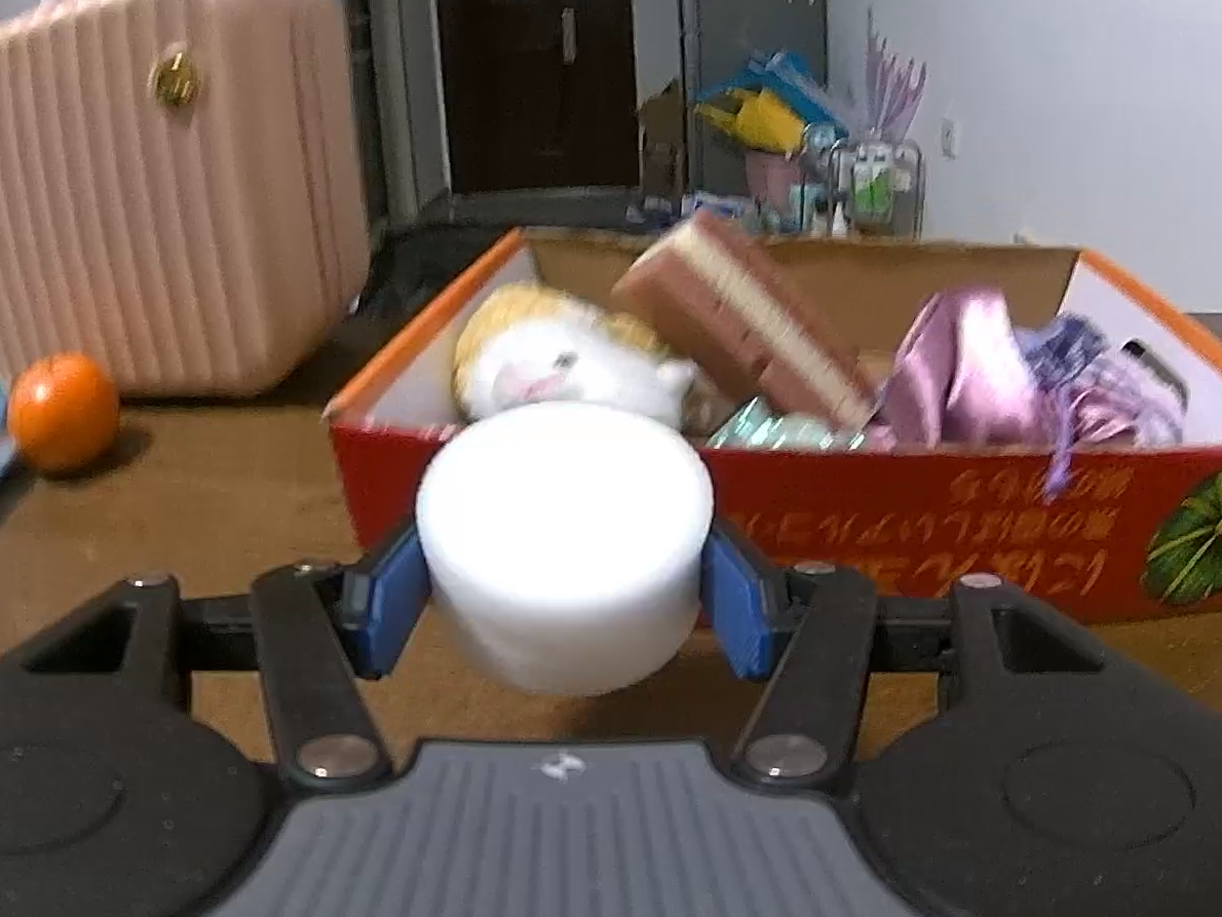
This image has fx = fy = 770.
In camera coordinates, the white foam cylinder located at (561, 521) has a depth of 12.5cm.
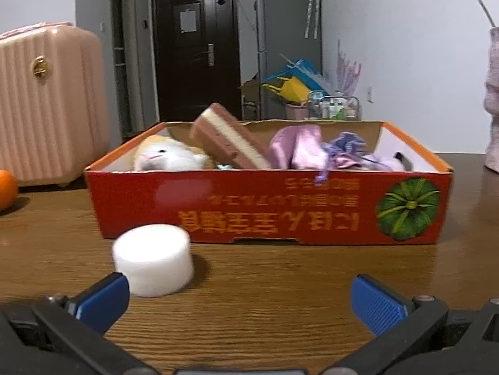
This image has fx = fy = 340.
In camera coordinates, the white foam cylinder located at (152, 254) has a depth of 23.4cm.
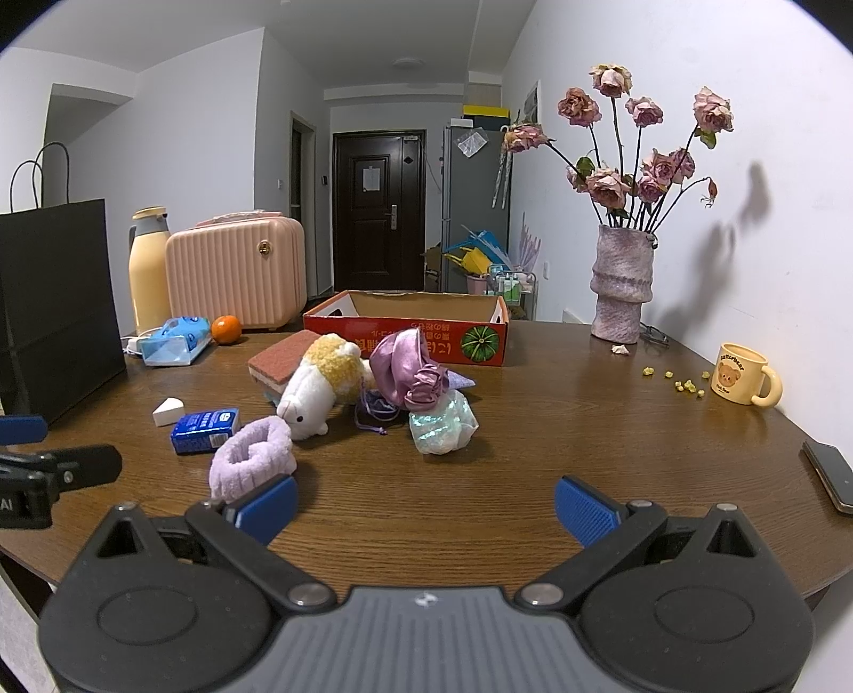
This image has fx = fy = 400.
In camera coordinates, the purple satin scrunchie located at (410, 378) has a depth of 38.2cm.
